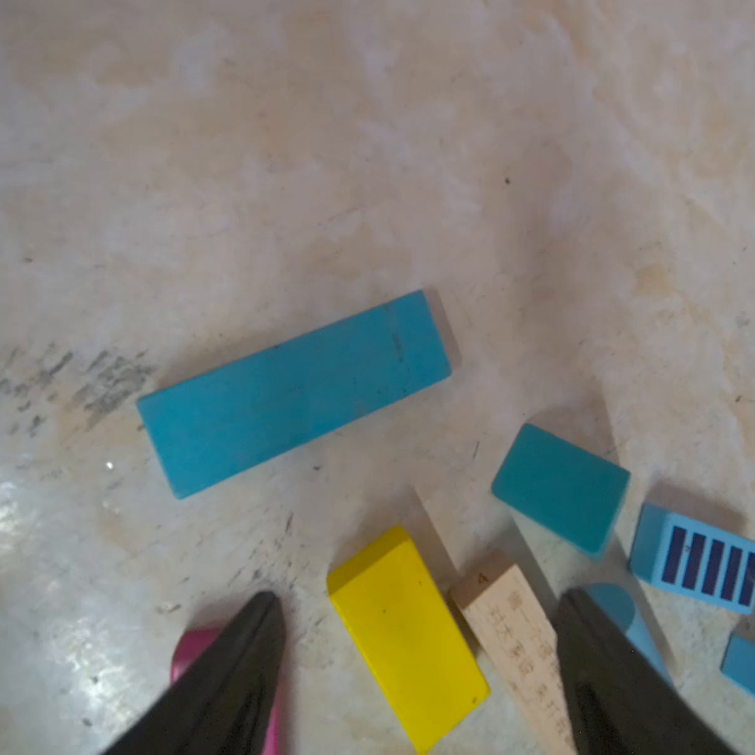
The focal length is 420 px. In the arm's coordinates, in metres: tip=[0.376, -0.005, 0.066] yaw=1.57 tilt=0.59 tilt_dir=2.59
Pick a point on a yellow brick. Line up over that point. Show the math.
Yellow brick: pixel (404, 638)
Going straight down, the gripper lands at: (371, 543)
Offset right in the picture ≈ 0.009 m
Offset up in the picture ≈ -0.026 m
Picture right, in the arm's axes = (cos(yaw), sin(yaw)) = (cos(1.57), sin(1.57)) = (0.001, 1.000)
Picture up, in the arm's axes = (-sin(yaw), cos(yaw)) = (-1.000, 0.001)
Move = offset right · picture right + offset up · picture up = 0.009 · (0.001, 1.000) + (-0.026) · (-1.000, 0.001) = (0.026, 0.009) m
Goal = tip + move = (0.376, -0.005) + (0.026, 0.009) = (0.402, 0.004) m
Distance to move = √(0.026² + 0.009²) = 0.028 m
Lined up already (within 0.02 m)? 0.028 ≥ 0.02, so no
